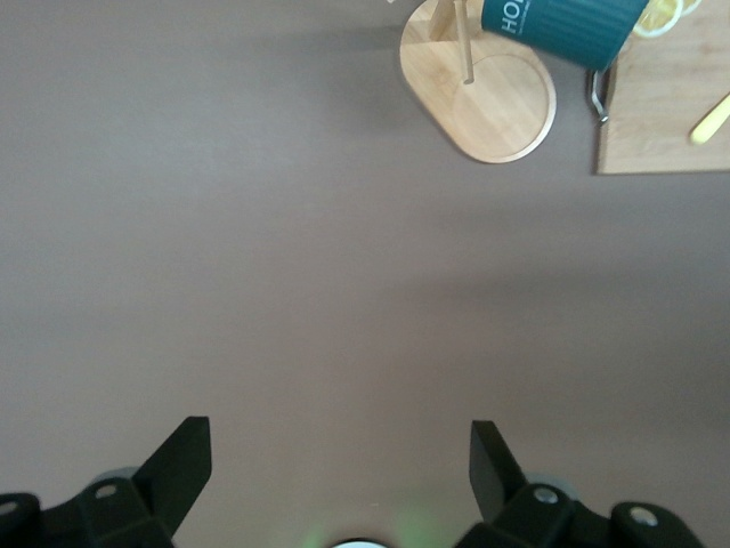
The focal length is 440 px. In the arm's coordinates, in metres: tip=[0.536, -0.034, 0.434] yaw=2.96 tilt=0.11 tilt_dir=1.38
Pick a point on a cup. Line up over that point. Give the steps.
Cup: at (559, 24)
Spot straight below the gripper: (361, 262)
Gap right in the image ~ 0.139 m
Gap up in the image ~ 0.199 m
Image right, in the arm's axes = (cos(yaw), sin(yaw)) = (cos(2.96), sin(2.96)) = (-0.984, 0.181)
Image up, in the arm's axes = (-sin(yaw), cos(yaw)) = (-0.181, -0.984)
Move = gap right * image right + gap up * image up = 0.139 * (-0.984, 0.181) + 0.199 * (-0.181, -0.984) = (-0.173, -0.171) m
New position = tip + move = (0.536, -0.034) + (-0.173, -0.171) = (0.363, -0.205) m
Length of the move = sqrt((-0.173)**2 + (-0.171)**2) = 0.243 m
Lined up before moving (within 0.02 m)? 0.243 >= 0.02, so no
